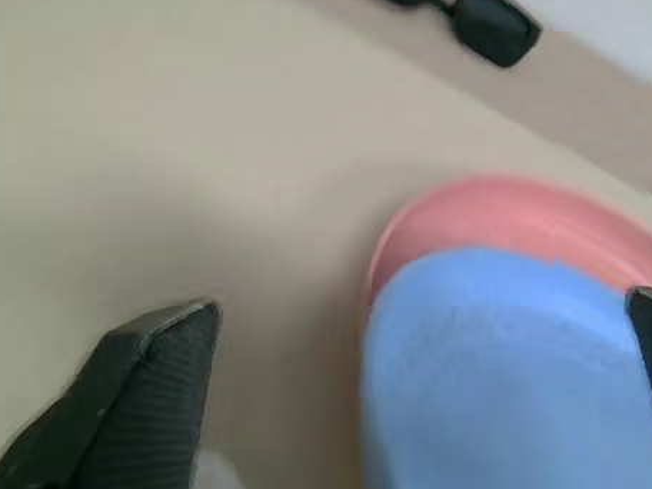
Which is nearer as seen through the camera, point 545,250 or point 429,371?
point 429,371

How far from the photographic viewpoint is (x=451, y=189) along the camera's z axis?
0.773 feet

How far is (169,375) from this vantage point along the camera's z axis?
7.9cm

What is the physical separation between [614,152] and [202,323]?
377mm

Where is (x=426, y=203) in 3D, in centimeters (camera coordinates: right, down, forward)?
(4.0, -1.6, 22.2)

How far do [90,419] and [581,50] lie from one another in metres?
0.535

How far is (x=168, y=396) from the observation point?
0.258 feet

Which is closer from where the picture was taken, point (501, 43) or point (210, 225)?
point (210, 225)

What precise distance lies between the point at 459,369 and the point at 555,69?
1.198 ft

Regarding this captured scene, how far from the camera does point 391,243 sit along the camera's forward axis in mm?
202

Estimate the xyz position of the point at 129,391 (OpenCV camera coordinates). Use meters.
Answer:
(-0.023, 0.018, 0.067)

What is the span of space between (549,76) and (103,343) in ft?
1.464

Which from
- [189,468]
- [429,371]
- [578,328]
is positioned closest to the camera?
[189,468]

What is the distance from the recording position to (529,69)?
1.426ft

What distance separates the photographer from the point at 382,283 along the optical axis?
189 mm

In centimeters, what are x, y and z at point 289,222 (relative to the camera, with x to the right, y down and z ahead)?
(-1.3, -0.8, 21.7)

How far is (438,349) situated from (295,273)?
2.21 inches

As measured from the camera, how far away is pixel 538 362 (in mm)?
199

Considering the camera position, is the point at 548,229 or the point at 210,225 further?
the point at 548,229

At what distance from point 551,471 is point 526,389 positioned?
0.101 feet

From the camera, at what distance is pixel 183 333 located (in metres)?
0.085

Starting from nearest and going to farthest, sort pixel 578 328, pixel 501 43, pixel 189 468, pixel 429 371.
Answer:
pixel 189 468
pixel 429 371
pixel 578 328
pixel 501 43

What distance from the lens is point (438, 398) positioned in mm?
168
